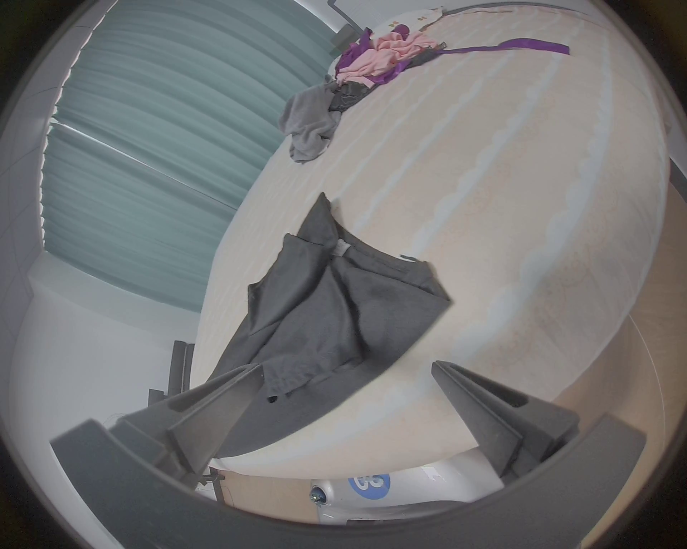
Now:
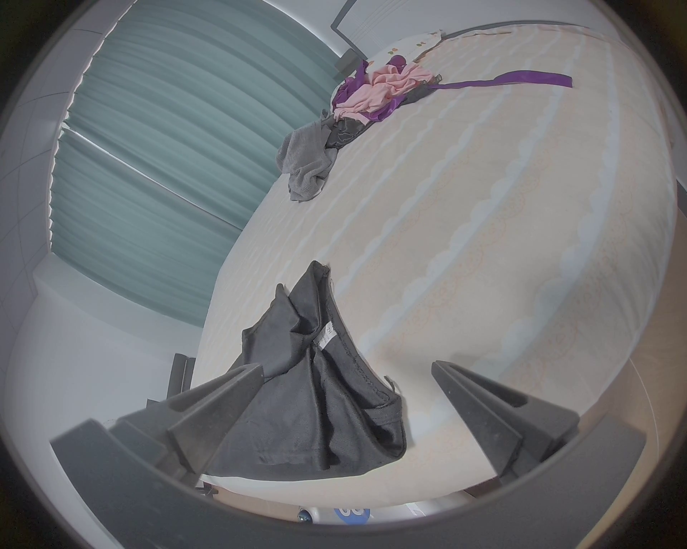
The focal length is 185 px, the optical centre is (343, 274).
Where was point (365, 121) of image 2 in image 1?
[370, 84]
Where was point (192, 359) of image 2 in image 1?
[191, 345]
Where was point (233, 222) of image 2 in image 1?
[228, 203]
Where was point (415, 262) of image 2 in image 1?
[443, 181]
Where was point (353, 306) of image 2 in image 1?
[378, 234]
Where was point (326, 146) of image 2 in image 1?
[330, 109]
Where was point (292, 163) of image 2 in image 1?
[296, 122]
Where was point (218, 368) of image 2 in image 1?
[219, 342]
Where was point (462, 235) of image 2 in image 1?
[487, 154]
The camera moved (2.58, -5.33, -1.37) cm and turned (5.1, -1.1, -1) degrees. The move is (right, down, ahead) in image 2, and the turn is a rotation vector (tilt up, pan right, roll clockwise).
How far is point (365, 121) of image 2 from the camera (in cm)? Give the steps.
Match in image 1: (370, 84)
Lens distortion: too large to triangulate
Depth by eye ≈ 37.6 cm
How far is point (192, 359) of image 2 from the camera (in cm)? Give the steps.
Match in image 1: (191, 345)
Lens distortion: too large to triangulate
Depth by eye ≈ 172.5 cm
